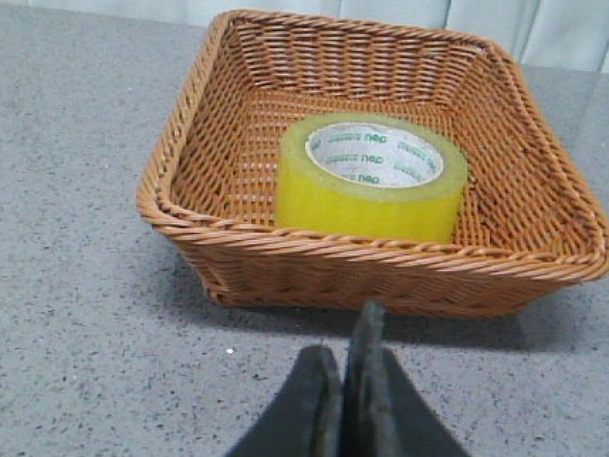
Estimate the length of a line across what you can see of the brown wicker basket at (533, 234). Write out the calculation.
Real span ≈ 24.2 cm
Opposite edges: (154, 153), (579, 175)
Span in pixels = √((579 - 154)² + (175 - 153)²) = 426 px
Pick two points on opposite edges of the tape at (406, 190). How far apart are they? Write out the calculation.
Real span ≈ 10.4 cm
Opposite edges: (278, 167), (465, 183)
Span in pixels = √((465 - 278)² + (183 - 167)²) = 188 px
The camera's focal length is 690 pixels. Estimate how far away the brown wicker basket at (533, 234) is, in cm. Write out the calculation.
Depth = focal length × real span / span in pixels = 690 × 24.2 / 426 = 39.2 cm
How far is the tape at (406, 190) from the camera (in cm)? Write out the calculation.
Depth = focal length × real span / span in pixels = 690 × 10.4 / 188 = 38.2 cm
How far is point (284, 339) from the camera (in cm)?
35.9
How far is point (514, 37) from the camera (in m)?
0.77
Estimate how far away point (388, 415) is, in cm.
8.5
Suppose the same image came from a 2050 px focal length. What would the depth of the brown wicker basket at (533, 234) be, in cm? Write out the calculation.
Depth = focal length × real span / span in pixels = 2050 × 24.2 / 426 = 116.5 cm
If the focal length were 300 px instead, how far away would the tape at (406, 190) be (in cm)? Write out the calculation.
Depth = focal length × real span / span in pixels = 300 × 10.4 / 188 = 16.6 cm
